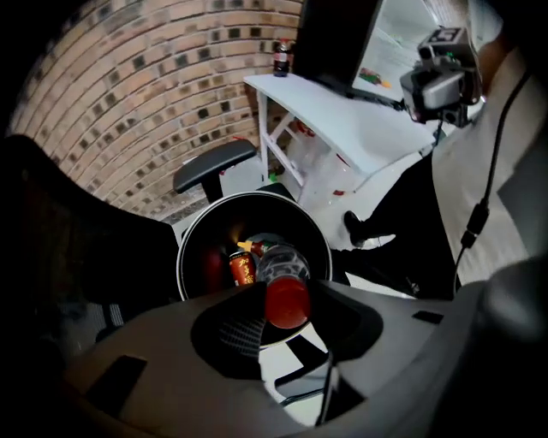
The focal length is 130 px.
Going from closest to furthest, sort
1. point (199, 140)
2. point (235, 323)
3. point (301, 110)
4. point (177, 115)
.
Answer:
point (235, 323) < point (301, 110) < point (177, 115) < point (199, 140)

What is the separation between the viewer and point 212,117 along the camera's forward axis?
449mm

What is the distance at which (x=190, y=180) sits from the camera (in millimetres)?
301

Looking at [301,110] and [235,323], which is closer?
[235,323]

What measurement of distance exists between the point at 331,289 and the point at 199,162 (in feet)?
1.330

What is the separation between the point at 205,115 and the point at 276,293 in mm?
678

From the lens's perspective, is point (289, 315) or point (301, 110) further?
point (301, 110)

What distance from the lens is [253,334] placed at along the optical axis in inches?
2.65

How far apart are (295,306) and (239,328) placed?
0.039 metres

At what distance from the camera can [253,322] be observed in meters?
0.071

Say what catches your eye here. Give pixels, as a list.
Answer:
- brick wall (128,93)

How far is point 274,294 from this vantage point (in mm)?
78

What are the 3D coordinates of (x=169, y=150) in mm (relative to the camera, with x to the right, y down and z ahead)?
(-523, -305, 456)

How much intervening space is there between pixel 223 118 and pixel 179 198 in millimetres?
567

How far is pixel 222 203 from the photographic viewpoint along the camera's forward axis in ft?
0.659

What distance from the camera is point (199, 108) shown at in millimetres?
384

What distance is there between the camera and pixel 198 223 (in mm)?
185

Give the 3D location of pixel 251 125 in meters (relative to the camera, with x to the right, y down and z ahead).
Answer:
(-0.158, -0.469, 0.579)
